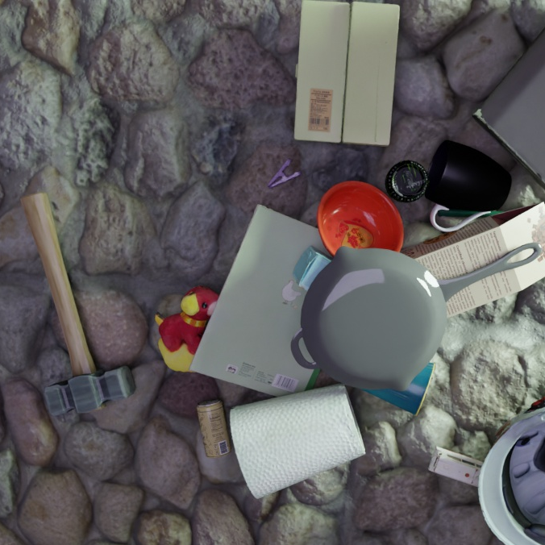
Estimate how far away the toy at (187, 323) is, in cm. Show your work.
Endpoints: (204, 286), (170, 369)
True span ≈ 12.9 cm
Span in pixels = √((204 − 170)² + (369 − 286)²) = 90 px
Focal length ≈ 740 px
Distance = focal length × true span ÷ span in pixels = 740 × 12.9 ÷ 90 = 106.1 cm
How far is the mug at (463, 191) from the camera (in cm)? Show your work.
Endpoints: (450, 139), (450, 231)
True span ≈ 12.5 cm
Span in pixels = 231 − 139 = 92 px
Distance = focal length × true span ÷ span in pixels = 740 × 12.5 ÷ 92 = 100.5 cm
